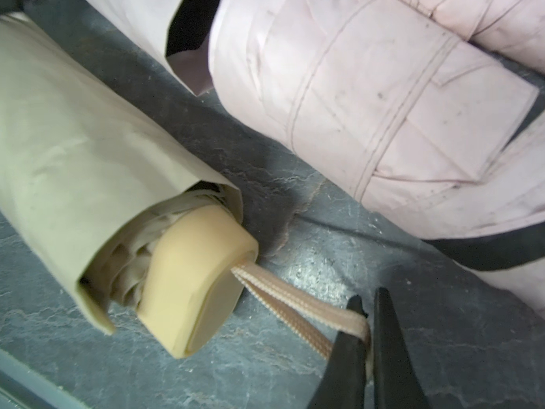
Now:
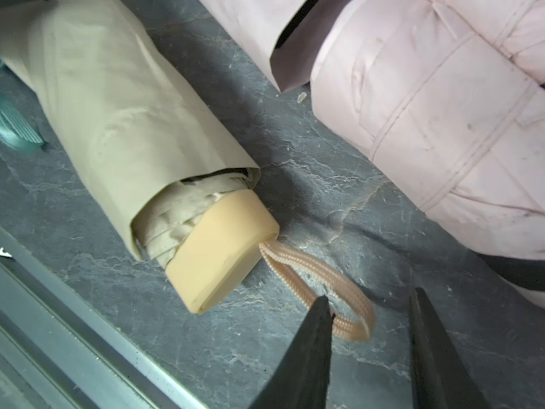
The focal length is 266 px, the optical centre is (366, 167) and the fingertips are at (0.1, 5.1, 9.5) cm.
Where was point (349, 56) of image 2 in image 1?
[241, 38]
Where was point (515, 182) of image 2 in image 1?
[437, 151]
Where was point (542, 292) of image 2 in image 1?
[492, 272]
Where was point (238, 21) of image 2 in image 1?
[128, 20]
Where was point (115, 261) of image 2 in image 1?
[49, 312]
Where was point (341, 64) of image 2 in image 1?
[236, 48]
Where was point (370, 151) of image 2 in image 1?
[288, 143]
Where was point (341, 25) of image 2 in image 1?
[227, 3]
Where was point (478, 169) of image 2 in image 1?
[397, 143]
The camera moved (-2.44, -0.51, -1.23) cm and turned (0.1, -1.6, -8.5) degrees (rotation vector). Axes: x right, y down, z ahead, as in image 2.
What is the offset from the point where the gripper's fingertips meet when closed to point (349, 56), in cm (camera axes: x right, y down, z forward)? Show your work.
Match in image 1: (241, 38)
Lens distortion: small
Corrected for the turn = (241, 38) rotated by (-0.1, 1.6, 8.5) degrees = (270, 24)
Shift in x = 270 - 349 = -79 px
Pixels from centre = 270 - 366 = -96 px
Depth = (focal length · move right - pixels from centre · move ahead) / shift = (266 · (-2.44) - (-96) · (-1.23)) / (-79) = (-649.04 - 118.08) / (-79) = -767.12 / (-79) = 9.7 cm
Right of the camera ≈ -0.6 cm
Down from the camera ≈ -3.7 cm
From the fingertips = (right, down, depth) - fingertips = (-0.6, -3.7, 9.7) - (0.1, 5.1, 9.5) = (-0.7, -8.8, 0.2) cm
Would closing now pinch that exact spot? no
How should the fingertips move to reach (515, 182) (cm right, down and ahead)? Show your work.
Match in image 1: (437, 151)
Lens distortion: small
Corrected for the turn = (437, 151) rotated by (-0.1, 1.6, 8.5) degrees = (447, 163)
Shift in x = 447 - 515 = -68 px
Pixels from centre = 447 - 366 = 81 px
Depth = (focal length · move right - pixels from centre · move ahead) / shift = (266 · (-2.44) - 81 · (-1.23)) / (-68) = (-649.04 - (-99.63)) / (-68) = -549.41 / (-68) = 8.1 cm
Right of the camera = (x - centre x) · depth / focal length = (515 - 366) · 8.1 / 266 = 4.5 cm
Down from the camera = (y - centre y) · depth / focal length = (182 - 167) · 8.1 / 266 = 0.5 cm
From the fingertips = (right, down, depth) - fingertips = (4.5, 0.5, 8.1) - (0.1, 5.1, 9.5) = (4.4, -4.6, -1.4) cm
Would closing now pinch that exact spot? no
